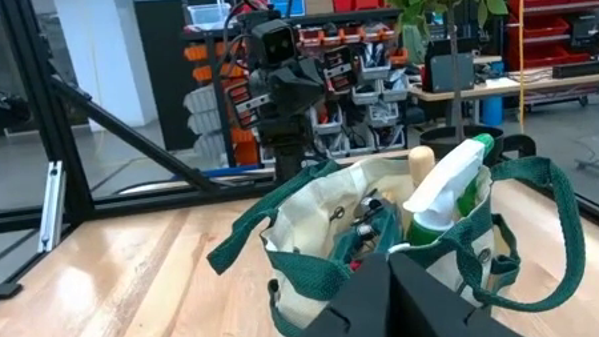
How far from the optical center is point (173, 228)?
67.6cm

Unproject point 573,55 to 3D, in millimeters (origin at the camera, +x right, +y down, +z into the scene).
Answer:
(2034, -846, 3086)

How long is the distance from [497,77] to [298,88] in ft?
7.02

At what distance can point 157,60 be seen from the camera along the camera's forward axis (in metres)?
3.69

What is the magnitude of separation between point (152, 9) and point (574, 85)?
3.08 metres

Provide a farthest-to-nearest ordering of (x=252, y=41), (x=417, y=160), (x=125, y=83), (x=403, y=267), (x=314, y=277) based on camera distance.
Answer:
(x=125, y=83) → (x=252, y=41) → (x=417, y=160) → (x=314, y=277) → (x=403, y=267)

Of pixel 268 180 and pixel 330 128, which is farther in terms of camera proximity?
pixel 330 128

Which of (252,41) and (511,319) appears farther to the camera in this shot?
(252,41)

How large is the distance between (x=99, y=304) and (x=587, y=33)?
3.70 meters

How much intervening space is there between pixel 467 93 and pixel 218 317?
2.04 meters

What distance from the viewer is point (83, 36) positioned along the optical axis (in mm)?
4570

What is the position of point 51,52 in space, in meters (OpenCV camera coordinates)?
(-0.380, -0.177, 0.721)

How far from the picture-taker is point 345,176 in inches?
13.13

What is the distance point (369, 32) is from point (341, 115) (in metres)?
0.46

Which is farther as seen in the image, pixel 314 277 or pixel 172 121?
pixel 172 121

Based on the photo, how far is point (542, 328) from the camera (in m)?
0.33

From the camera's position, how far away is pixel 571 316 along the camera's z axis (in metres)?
0.34

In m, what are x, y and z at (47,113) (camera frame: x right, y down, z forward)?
(-0.383, -0.082, 0.709)

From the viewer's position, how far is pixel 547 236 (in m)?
0.48

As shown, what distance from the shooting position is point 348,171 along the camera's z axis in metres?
0.34

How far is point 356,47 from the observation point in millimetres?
2190

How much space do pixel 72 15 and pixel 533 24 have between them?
420.6 cm

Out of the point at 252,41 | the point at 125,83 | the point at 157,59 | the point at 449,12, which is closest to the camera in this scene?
the point at 449,12
